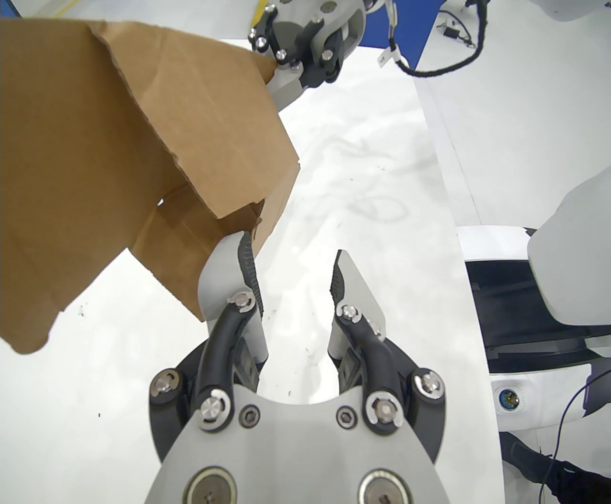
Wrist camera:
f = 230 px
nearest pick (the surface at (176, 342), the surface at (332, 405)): The surface at (332, 405)
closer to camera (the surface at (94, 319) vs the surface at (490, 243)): The surface at (94, 319)
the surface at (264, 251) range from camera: 28 centimeters
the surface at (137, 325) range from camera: 24 centimeters
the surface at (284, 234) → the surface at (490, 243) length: 69 centimeters
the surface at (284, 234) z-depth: 29 centimeters
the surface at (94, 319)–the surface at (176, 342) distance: 10 centimeters
